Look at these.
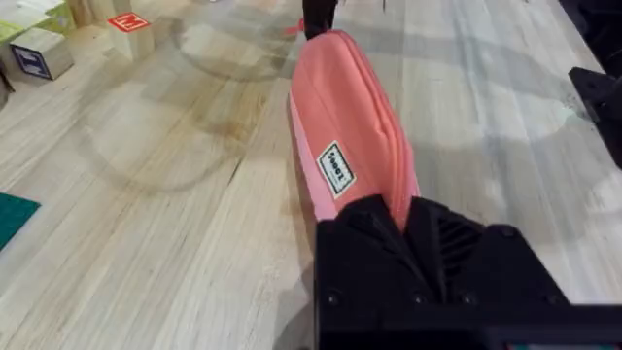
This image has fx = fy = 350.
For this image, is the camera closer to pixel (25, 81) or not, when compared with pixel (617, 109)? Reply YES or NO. YES
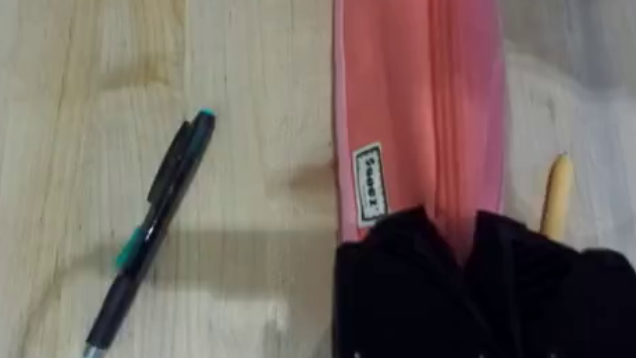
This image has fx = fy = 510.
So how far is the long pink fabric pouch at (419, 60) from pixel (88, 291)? Looks like 194 mm.
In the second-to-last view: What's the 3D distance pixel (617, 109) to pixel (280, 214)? Looks like 425 mm.
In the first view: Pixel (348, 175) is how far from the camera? 211 mm, roughly.
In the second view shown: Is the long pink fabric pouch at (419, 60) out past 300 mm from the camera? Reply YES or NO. NO
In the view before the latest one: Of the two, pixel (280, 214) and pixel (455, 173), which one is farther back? That's pixel (455, 173).
